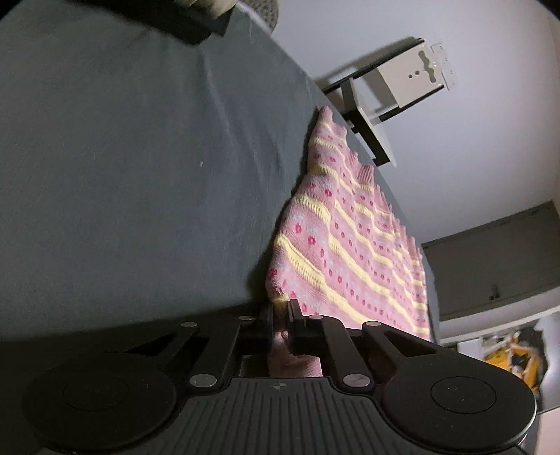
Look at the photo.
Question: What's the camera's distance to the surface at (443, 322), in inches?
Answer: About 90.6 in.

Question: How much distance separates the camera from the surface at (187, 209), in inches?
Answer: About 5.8 in from the camera.

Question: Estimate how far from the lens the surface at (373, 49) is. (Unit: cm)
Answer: Close to 111.5 cm.

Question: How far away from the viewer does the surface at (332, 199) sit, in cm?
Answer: Maybe 24.0 cm.

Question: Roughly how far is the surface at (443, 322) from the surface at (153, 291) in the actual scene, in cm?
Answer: Looks like 293.2 cm.

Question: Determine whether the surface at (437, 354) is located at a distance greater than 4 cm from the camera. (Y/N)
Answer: Y

